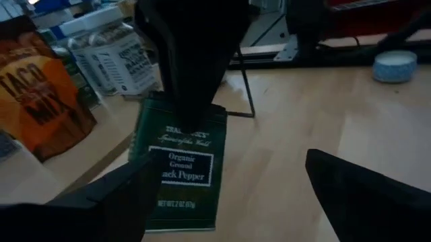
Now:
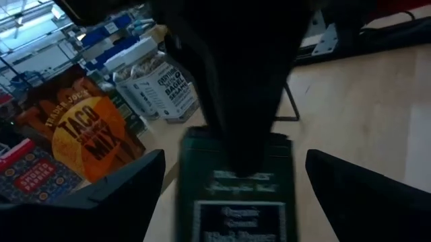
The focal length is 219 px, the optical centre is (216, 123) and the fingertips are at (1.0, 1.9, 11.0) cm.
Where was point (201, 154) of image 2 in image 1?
[157, 112]
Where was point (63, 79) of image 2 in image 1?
[7, 29]
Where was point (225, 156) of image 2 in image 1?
[176, 115]
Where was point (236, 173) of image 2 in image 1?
[181, 130]
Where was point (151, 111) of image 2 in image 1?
[108, 87]
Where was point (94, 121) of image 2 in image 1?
[40, 82]
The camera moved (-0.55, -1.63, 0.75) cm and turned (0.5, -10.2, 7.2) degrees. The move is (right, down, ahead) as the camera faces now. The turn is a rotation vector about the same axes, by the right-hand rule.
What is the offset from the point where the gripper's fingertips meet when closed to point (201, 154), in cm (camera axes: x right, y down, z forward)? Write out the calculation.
In image 1: (157, 112)
Lens distortion: small
Without the rotation = (157, 112) rotated by (-0.5, 10.2, -7.2) degrees = (196, 119)
Disparity in y = 119 - 154 = -35 px
Pixels from centre = 119 - 123 = -4 px
Depth = (focal length · move down - pixels from centre · move ahead) / disparity = (219 · (-1.63) - (-4) · 0.75) / (-35) = (-356.97 - (-3)) / (-35) = -353.97 / (-35) = 10.1 cm
Right of the camera = (x - centre x) · depth / focal length = (201 - 216) · 10.1 / 219 = -0.7 cm
Down from the camera = (y - centre y) · depth / focal length = (154 - 123) · 10.1 / 219 = 1.4 cm
Offset = (right, down, depth) - fingertips = (-0.7, 1.4, 10.1) - (1.0, 1.9, 11.0) = (-1.7, -0.5, -0.9) cm
Between the fingers? yes
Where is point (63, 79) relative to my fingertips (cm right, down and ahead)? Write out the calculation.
In image 1: (7, 29)
Lens distortion: small
Without the rotation = (7, 29) rotated by (-0.5, 10.2, -7.2) degrees = (64, 65)
Disparity in y = 65 - 79 = -14 px
Pixels from centre = 65 - 123 = -58 px
Depth = (focal length · move down - pixels from centre · move ahead) / disparity = (219 · (-1.63) - (-58) · 0.75) / (-14) = (-356.97 - (-43.5)) / (-14) = -313.47 / (-14) = 22.4 cm
Right of the camera ≈ -15.9 cm
Down from the camera ≈ -4.5 cm
Offset = (right, down, depth) - fingertips = (-15.9, -4.5, 22.4) - (1.0, 1.9, 11.0) = (-16.9, -6.4, 11.4) cm
Between the fingers? no
